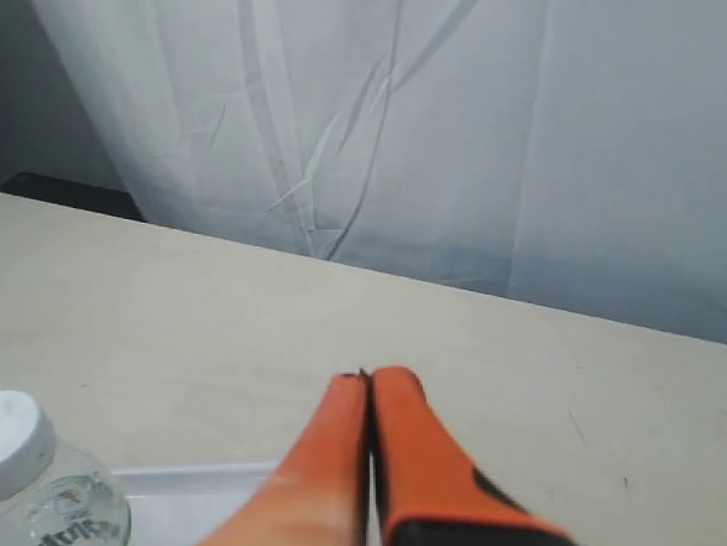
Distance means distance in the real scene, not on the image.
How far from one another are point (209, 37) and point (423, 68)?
0.23m

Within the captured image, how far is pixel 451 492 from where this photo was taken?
0.250 feet

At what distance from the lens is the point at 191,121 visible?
69.4 centimetres

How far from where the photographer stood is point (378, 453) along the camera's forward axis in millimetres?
105

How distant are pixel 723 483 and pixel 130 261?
607mm

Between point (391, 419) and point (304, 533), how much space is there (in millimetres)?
31

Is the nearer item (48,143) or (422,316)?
(422,316)

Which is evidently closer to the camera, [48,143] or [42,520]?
[42,520]

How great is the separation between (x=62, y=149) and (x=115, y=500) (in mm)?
910

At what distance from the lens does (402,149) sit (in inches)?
24.41

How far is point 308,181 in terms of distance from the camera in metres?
0.69

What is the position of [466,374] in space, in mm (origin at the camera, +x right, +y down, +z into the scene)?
(93, 91, 550)

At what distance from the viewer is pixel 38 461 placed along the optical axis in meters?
0.24

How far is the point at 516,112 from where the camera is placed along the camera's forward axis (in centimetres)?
55.4

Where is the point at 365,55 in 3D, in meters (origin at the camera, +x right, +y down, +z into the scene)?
(0.002, -0.206, 0.573)

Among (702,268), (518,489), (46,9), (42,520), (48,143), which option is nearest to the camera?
(42,520)

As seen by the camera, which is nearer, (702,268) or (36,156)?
(702,268)

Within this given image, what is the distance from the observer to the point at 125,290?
2.157ft

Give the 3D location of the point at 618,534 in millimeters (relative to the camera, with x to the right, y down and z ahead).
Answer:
(177, 181, 431)

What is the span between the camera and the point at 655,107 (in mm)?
508

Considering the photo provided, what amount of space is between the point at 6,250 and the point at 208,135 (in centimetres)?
27.3

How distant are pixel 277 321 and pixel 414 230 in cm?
18.3

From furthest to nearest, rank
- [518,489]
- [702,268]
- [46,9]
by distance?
[46,9] > [702,268] > [518,489]
